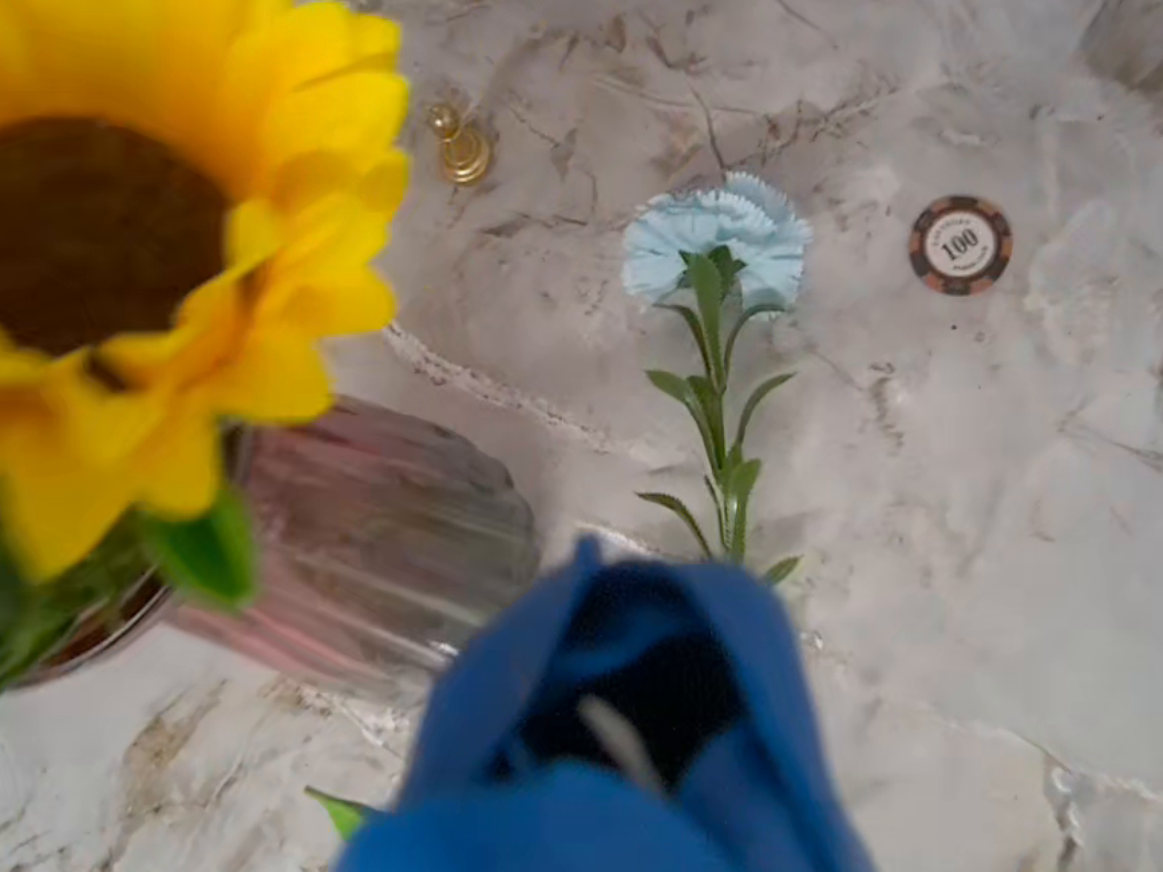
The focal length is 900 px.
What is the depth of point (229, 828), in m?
0.378
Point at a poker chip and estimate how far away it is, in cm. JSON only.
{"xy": [964, 236], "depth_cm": 36.8}
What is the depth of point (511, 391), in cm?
39.5
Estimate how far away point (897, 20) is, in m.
0.396
